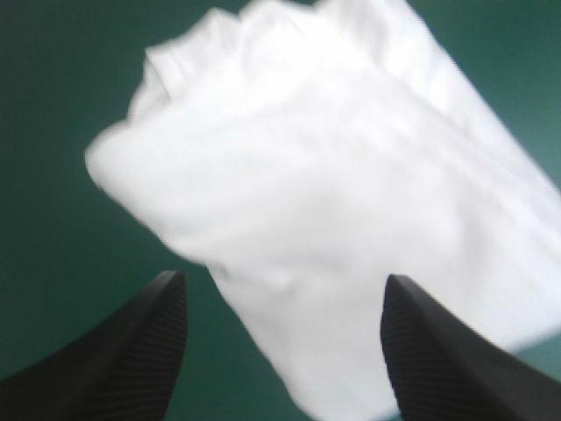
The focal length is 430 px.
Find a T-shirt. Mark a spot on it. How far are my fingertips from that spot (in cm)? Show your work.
Where the fingertips would meet: pixel (284, 304), depth ≈ 12.2 cm
T-shirt: pixel (333, 202), depth ≈ 25.3 cm
Ahead = object depth - fingertip depth = 25.3 - 12.2 = 13.1 cm
Right of the fingertips ≈ 3.0 cm
Down from the fingertips ≈ -2.5 cm
Total distance = √(ahead² + right² + down²) = √(13.1² + 3.0² + (-2.5)²) = 13.7 cm
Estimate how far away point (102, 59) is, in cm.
33.5
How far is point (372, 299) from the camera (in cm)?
23.6
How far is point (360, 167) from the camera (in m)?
0.25
